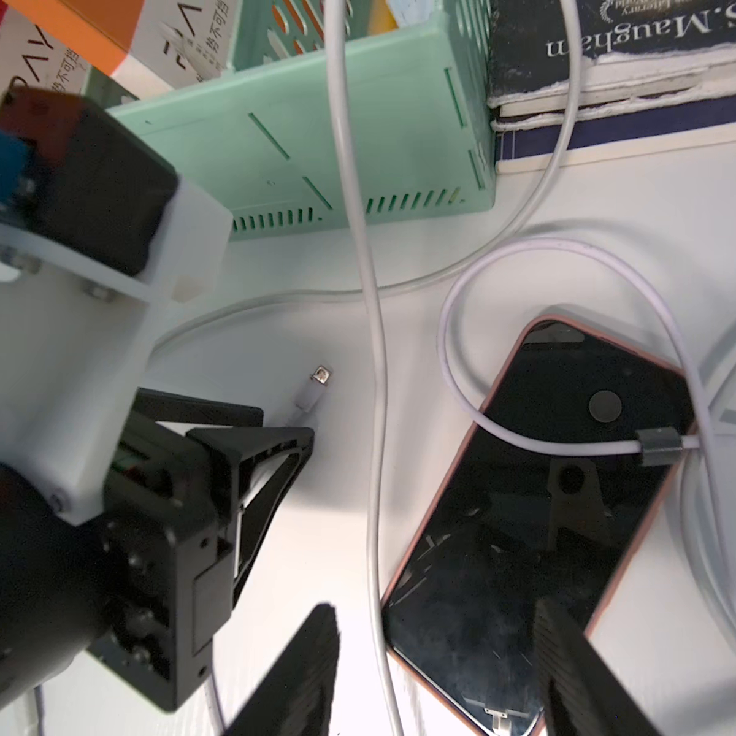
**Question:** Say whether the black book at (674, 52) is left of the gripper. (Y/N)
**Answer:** N

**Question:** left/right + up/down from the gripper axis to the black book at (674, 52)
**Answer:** right: 9.7 cm / up: 12.4 cm

